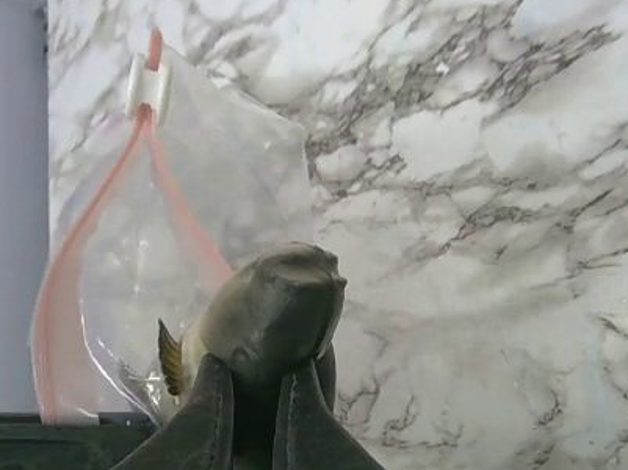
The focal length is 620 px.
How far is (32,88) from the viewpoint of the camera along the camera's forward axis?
28.98 inches

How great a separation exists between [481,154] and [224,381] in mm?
250

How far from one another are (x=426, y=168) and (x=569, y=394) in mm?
144

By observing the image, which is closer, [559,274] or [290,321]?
[290,321]

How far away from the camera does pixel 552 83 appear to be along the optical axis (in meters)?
0.317

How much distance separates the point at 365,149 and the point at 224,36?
0.179 m

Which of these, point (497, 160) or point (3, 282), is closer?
point (497, 160)

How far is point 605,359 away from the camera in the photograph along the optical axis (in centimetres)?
28.0

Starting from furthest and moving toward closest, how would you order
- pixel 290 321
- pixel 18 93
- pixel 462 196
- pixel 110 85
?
1. pixel 18 93
2. pixel 110 85
3. pixel 462 196
4. pixel 290 321

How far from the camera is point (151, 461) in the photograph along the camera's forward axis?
8.3 centimetres

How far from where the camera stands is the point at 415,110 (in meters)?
0.368

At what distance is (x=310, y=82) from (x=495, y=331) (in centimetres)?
21.0

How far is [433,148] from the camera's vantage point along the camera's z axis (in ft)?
1.167

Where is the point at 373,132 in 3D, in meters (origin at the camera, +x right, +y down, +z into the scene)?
(0.036, -0.062, 0.385)

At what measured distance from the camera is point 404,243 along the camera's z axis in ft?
1.176

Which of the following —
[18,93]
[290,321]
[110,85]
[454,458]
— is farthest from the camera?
[18,93]

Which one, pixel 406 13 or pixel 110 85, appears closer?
pixel 406 13

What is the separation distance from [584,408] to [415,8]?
24.3 cm

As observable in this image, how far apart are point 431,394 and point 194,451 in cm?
26.4

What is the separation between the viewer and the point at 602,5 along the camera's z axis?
1.010 ft

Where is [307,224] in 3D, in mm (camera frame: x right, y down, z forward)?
(-4, -6, 403)

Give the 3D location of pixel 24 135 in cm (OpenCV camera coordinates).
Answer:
(-33.6, -11.5, 71.2)

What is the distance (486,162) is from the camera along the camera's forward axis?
0.334 metres
